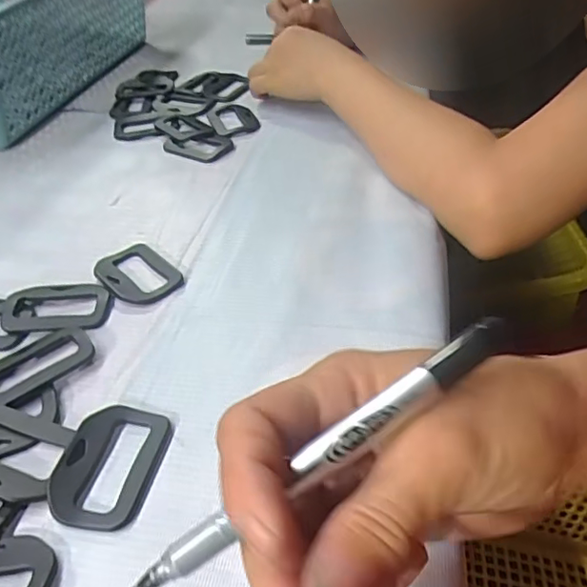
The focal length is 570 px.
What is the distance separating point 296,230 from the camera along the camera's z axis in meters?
0.397

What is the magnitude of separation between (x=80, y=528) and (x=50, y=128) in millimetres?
439

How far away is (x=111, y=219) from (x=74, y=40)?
27.1 cm

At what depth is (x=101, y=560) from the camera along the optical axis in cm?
23.3

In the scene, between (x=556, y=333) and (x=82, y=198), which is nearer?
(x=82, y=198)

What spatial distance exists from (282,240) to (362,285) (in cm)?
6.9

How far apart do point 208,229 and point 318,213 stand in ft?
0.263

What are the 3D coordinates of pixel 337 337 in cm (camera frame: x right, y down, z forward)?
(2.5, 2.5, 32.6)

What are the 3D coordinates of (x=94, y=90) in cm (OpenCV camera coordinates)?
(-21.7, -22.3, 62.6)

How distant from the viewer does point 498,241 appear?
376 mm

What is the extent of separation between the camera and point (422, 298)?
34.1 cm

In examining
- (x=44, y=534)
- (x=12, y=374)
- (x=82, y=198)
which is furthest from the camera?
(x=82, y=198)

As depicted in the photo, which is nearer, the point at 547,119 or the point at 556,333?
the point at 547,119

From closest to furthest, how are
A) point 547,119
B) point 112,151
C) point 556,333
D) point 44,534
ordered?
1. point 44,534
2. point 547,119
3. point 112,151
4. point 556,333

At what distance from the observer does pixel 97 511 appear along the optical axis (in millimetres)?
248

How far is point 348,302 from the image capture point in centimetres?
34.4

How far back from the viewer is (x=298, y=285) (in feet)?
1.168

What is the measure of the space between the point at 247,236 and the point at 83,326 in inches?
4.91

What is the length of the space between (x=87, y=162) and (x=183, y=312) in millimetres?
235

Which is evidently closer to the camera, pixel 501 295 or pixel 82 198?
pixel 82 198

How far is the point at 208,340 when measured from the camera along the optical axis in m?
0.329

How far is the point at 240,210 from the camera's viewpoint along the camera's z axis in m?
0.422

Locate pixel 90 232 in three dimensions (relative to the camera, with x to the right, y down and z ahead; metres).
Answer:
(-0.149, -0.044, 0.420)
